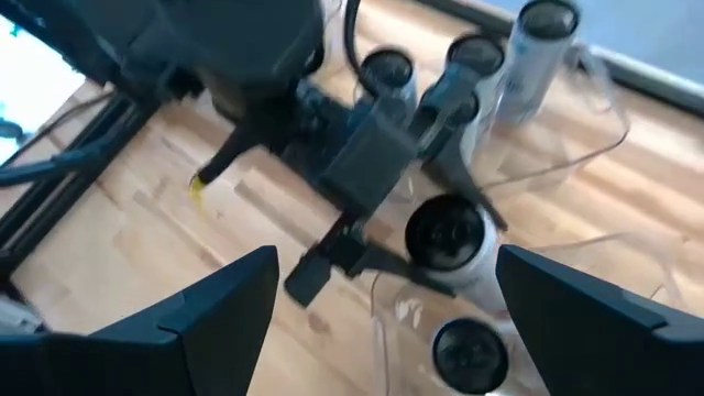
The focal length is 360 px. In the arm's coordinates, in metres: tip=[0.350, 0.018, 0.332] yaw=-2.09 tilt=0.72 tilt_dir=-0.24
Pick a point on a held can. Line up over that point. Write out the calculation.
Held can: at (447, 238)
Going straight down, the gripper lands at: (435, 304)
Gap right in the picture ≈ 0.017 m
Gap up in the picture ≈ 0.032 m
Picture right, in the arm's axes = (cos(yaw), sin(yaw)) = (cos(-2.09), sin(-2.09)) = (-0.496, -0.868)
Picture up, in the arm's axes = (-sin(yaw), cos(yaw)) = (0.868, -0.496)
Move = gap right × picture right + gap up × picture up = 0.017 × (-0.496, -0.868) + 0.032 × (0.868, -0.496) = (0.019, -0.031) m
Target = tip + move = (0.350, 0.018) + (0.019, -0.031) = (0.369, -0.013) m
Distance to move = √(0.019² + (-0.031)²) = 0.036 m
Already lined up (within 0.02 m)? 0.036 ≥ 0.02, so no
